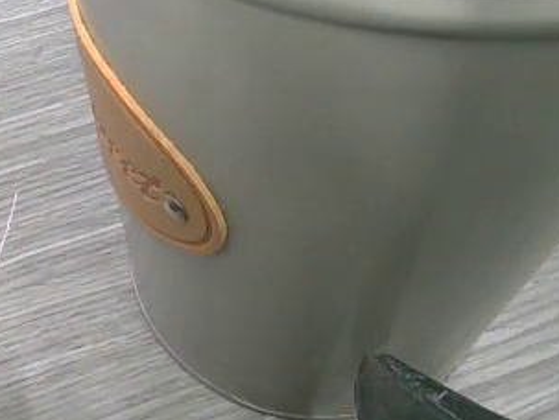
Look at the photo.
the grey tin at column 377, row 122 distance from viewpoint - 9.1 cm
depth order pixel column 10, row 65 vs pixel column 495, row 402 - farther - pixel column 10, row 65
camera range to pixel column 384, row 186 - 10.1 cm
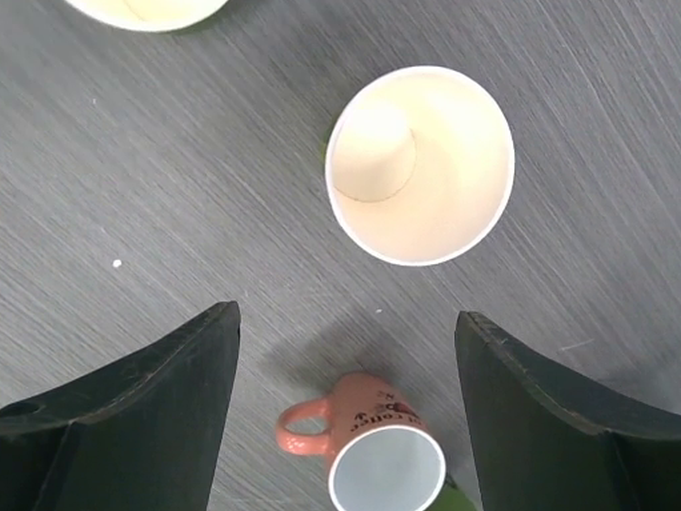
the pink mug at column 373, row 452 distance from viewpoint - 35.4 cm
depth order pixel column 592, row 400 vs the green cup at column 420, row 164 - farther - the green cup at column 420, row 164
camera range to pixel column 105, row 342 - 33.7 cm
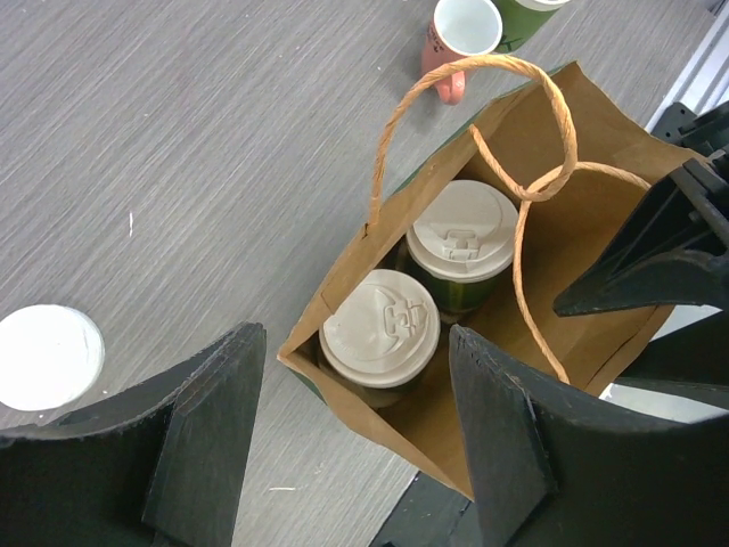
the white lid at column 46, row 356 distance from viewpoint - 37.5 cm
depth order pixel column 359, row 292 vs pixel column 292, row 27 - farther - pixel column 292, row 27
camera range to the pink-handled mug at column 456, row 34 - 43.6 cm
